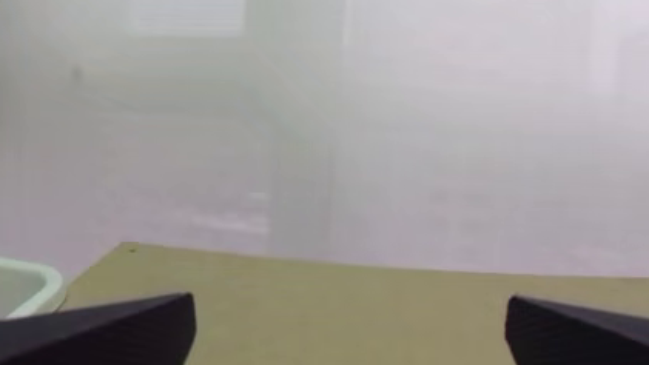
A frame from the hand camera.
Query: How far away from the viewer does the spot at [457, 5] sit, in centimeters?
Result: 61.7 centimeters
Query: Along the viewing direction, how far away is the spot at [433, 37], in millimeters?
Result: 629 millimeters
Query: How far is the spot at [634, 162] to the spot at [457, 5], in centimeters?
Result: 32.5 centimeters
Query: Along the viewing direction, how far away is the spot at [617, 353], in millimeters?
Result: 67 millimeters
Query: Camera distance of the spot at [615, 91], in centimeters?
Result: 62.3 centimeters
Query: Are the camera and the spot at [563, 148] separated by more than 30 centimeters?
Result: yes
